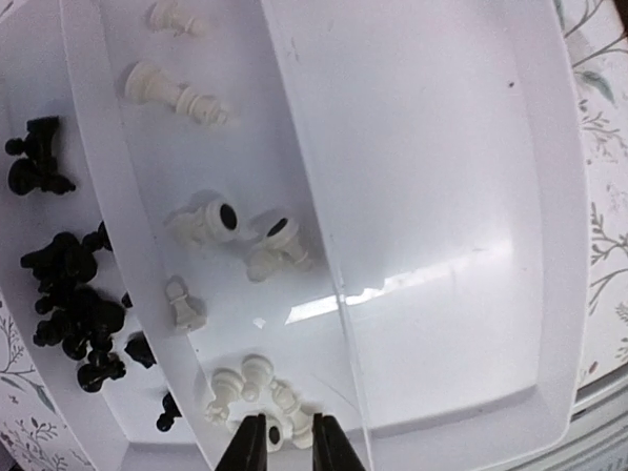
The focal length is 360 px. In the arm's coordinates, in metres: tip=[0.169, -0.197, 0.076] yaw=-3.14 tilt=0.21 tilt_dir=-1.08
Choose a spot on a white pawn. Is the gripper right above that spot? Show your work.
White pawn: at (257, 368)
Spot straight below the gripper: (305, 320)
Gap right in the image ~ -0.024 m
Gap up in the image ~ -0.028 m
Image right, in the arm's axes = (cos(yaw), sin(yaw)) = (cos(-3.14), sin(-3.14)) = (-1.000, -0.002)
Image up, in the arm's axes = (-sin(yaw), cos(yaw)) = (0.002, -1.000)
Move = gap right * image right + gap up * image up = -0.024 * (-1.000, -0.002) + (-0.028) * (0.002, -1.000) = (0.024, 0.028) m
Target = tip + move = (0.169, -0.197) + (0.024, 0.028) = (0.193, -0.169) m
Length of the move = sqrt(0.024**2 + 0.028**2) = 0.037 m
Lined up (within 0.02 m)? 0.037 >= 0.02, so no
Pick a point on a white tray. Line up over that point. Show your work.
White tray: at (12, 81)
Spot straight below the gripper: (305, 320)
Gap right in the image ~ -0.165 m
Gap up in the image ~ 0.128 m
Image right, in the arm's axes = (cos(yaw), sin(yaw)) = (cos(-3.14), sin(-3.14)) = (-1.000, -0.002)
Image up, in the arm's axes = (-sin(yaw), cos(yaw)) = (0.002, -1.000)
Move = gap right * image right + gap up * image up = -0.165 * (-1.000, -0.002) + 0.128 * (0.002, -1.000) = (0.165, -0.128) m
Target = tip + move = (0.169, -0.197) + (0.165, -0.128) = (0.334, -0.325) m
Length of the move = sqrt(0.165**2 + (-0.128)**2) = 0.209 m
Lined up before the move (within 0.02 m)? 0.209 >= 0.02, so no
